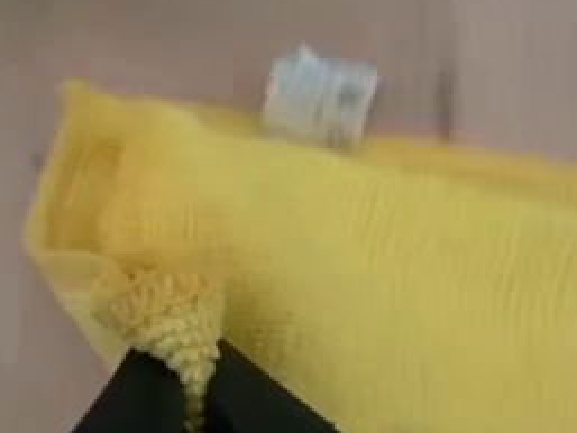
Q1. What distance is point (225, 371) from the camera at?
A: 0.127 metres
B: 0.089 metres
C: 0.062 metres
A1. B: 0.089 metres

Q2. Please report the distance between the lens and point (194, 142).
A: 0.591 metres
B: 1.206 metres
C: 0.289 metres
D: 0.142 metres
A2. D: 0.142 metres

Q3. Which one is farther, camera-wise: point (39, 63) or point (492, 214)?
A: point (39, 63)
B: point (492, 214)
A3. A: point (39, 63)

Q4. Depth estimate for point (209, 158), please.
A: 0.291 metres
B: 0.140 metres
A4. B: 0.140 metres

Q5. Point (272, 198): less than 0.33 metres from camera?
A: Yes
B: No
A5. A: Yes

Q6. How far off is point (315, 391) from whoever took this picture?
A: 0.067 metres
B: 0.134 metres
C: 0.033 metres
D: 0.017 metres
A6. B: 0.134 metres

